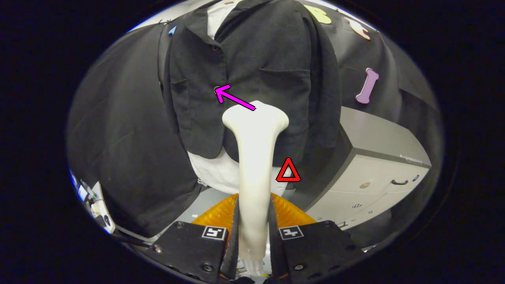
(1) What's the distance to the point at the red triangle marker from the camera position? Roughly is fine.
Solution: 30 centimeters.
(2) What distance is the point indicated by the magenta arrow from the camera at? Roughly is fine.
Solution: 23 centimeters.
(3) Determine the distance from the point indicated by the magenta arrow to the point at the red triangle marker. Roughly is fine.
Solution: 26 centimeters.
